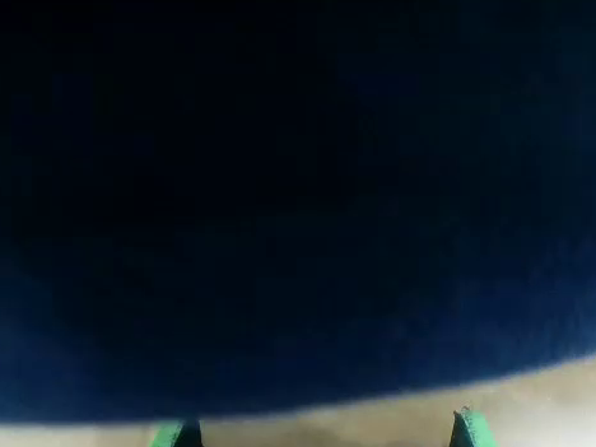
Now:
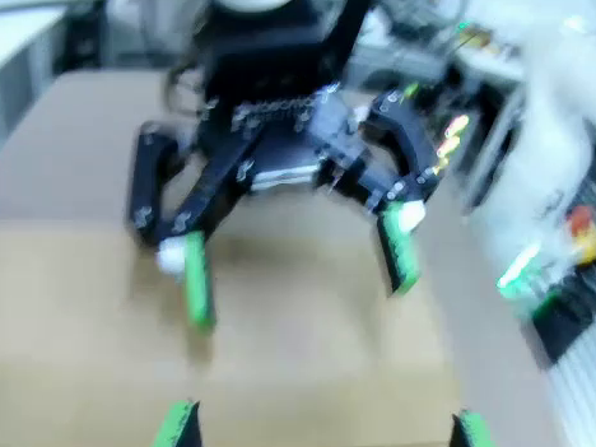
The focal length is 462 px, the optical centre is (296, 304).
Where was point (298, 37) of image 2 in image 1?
out of view
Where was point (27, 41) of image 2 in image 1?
out of view
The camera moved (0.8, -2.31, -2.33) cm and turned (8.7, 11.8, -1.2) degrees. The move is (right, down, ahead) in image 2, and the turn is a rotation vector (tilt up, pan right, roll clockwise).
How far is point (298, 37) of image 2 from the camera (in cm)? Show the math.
Match in image 1: out of view, so can't triangulate
Estimated depth ≈ 17.9 cm
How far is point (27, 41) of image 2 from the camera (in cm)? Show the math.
Match in image 1: out of view, so can't triangulate
Estimated depth ≈ 76.4 cm
